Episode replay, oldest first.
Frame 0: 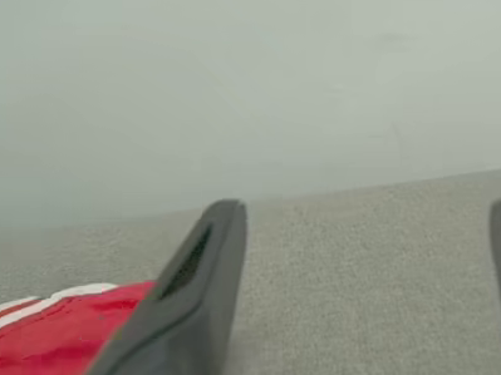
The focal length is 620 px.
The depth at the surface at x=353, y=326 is 12.3 in.
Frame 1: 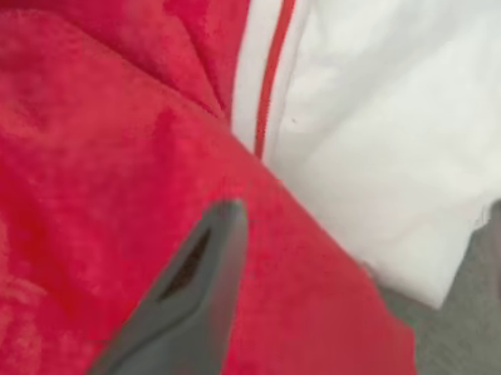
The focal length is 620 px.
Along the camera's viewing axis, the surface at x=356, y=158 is 7.2 in out.
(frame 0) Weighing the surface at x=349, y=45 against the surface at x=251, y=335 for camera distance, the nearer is the surface at x=251, y=335.
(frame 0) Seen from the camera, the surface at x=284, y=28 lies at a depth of 22.6 in.
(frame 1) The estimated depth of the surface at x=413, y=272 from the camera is 6.7 in.
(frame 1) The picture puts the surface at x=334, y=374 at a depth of 5.5 in.
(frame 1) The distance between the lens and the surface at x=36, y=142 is 5.5 in.
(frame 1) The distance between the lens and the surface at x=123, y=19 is 7.3 in.
